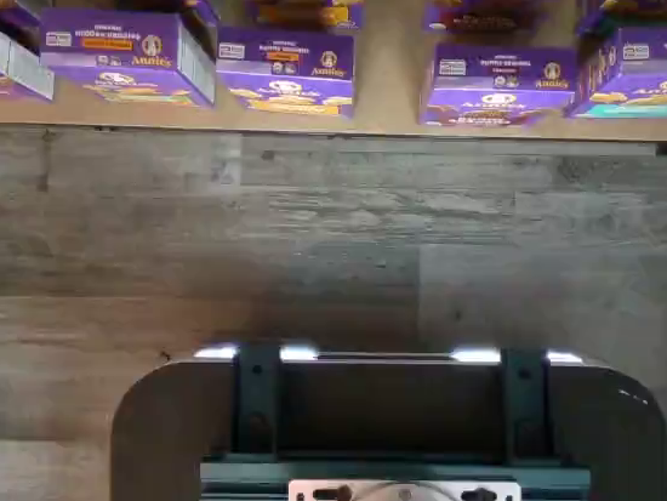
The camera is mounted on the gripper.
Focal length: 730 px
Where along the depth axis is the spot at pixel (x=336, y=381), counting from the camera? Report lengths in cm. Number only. 66.5
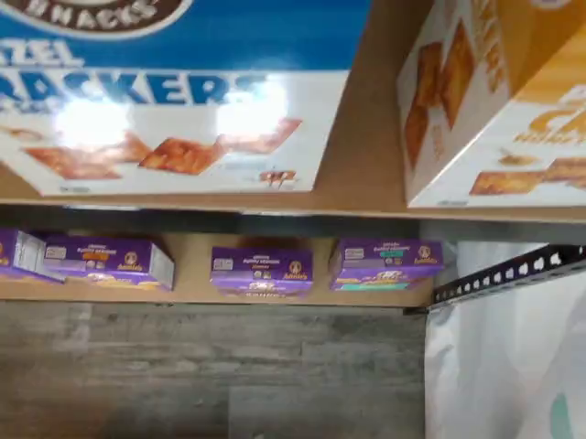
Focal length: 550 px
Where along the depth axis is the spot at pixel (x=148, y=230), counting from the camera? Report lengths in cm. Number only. 34.8
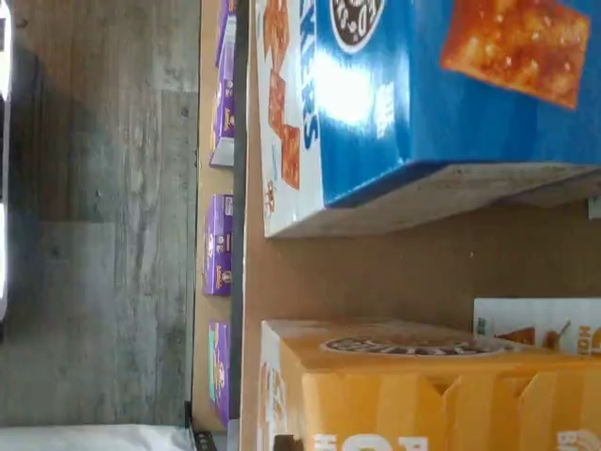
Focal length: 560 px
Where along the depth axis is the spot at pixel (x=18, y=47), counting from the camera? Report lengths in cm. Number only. 99.7
